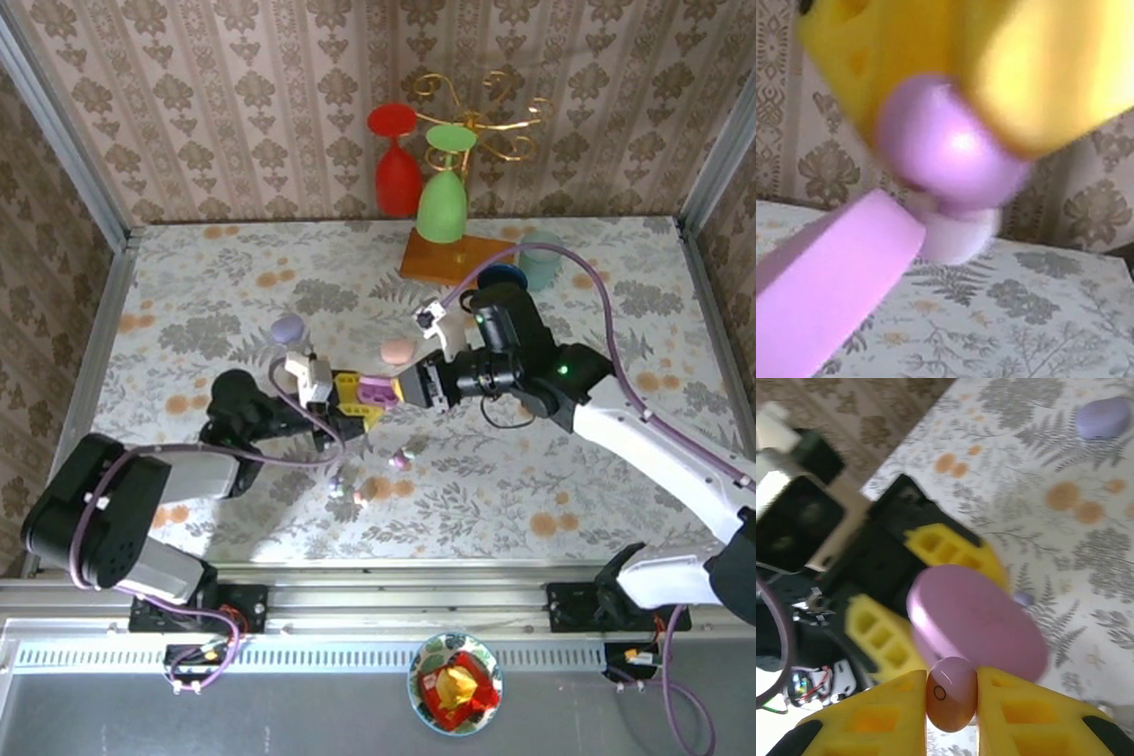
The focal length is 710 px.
Prompt: What's the range from the camera to the spot at (934, 33)?
Response: Approx. 10.6 cm.

Prompt: For my depth test, please say which of the spot at (1041, 13) and the spot at (1129, 227) is the farther object.
Response: The spot at (1129, 227).

Prompt: depth of the spot at (1001, 134)
Response: Approx. 8.8 cm.

Prompt: Depth of the spot at (1116, 55) from the viewer?
Response: Approx. 8.9 cm.

Prompt: What's the camera's distance to the spot at (811, 292)?
Response: Approx. 6.6 cm.

Prompt: Depth reading at the spot at (767, 145)?
Response: Approx. 75.3 cm.

Prompt: Using depth, how far is the spot at (767, 145) from the spot at (1116, 55)?
Response: Approx. 69.7 cm.

